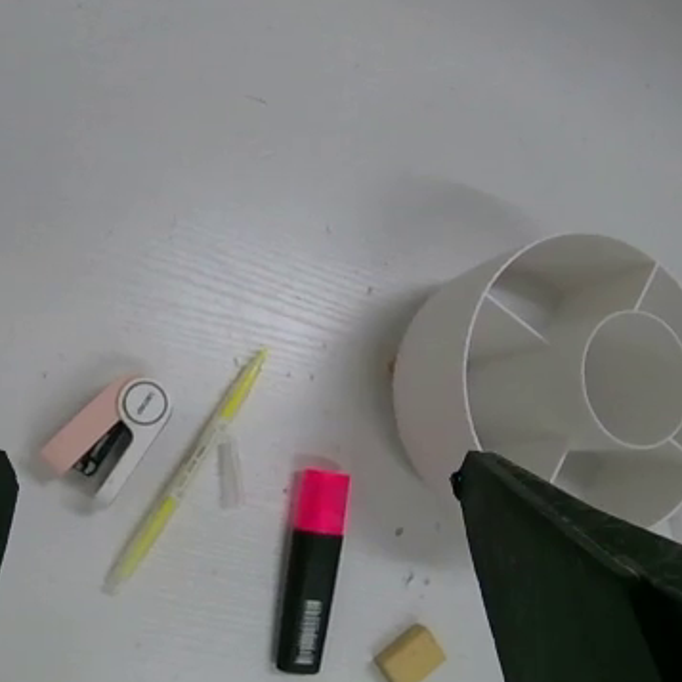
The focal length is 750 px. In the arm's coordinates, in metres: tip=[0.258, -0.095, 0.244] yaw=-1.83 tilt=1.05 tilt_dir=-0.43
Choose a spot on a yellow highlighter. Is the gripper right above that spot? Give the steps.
Yellow highlighter: pixel (155, 518)
Where the gripper would land: (119, 479)
Gap right in the picture ≈ 0.021 m
Gap up in the picture ≈ -0.019 m
Picture right, in the arm's axes = (cos(yaw), sin(yaw)) = (cos(-1.83), sin(-1.83)) = (-0.256, -0.967)
Picture up, in the arm's axes = (-sin(yaw), cos(yaw)) = (0.967, -0.256)
Move = gap right · picture right + gap up · picture up = 0.021 · (-0.256, -0.967) + (-0.019) · (0.967, -0.256) = (-0.024, -0.015) m
Target = tip + move = (0.258, -0.095) + (-0.024, -0.015) = (0.234, -0.110) m
Distance to move = √((-0.024)² + (-0.015)²) = 0.028 m
Lined up (within 0.02 m)? 0.028 ≥ 0.02, so no
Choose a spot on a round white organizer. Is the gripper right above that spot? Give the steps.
Round white organizer: pixel (562, 360)
Where the gripper would land: (119, 479)
Gap right in the picture ≈ 0.183 m
Gap up in the picture ≈ 0.052 m
Picture right, in the arm's axes = (cos(yaw), sin(yaw)) = (cos(-1.83), sin(-1.83)) = (-0.256, -0.967)
Picture up, in the arm's axes = (-sin(yaw), cos(yaw)) = (0.967, -0.256)
Move = gap right · picture right + gap up · picture up = 0.183 · (-0.256, -0.967) + 0.052 · (0.967, -0.256) = (0.003, -0.190) m
Target = tip + move = (0.258, -0.095) + (0.003, -0.190) = (0.261, -0.285) m
Distance to move = √(0.003² + (-0.190)²) = 0.190 m
Lined up (within 0.02 m)? 0.190 ≥ 0.02, so no
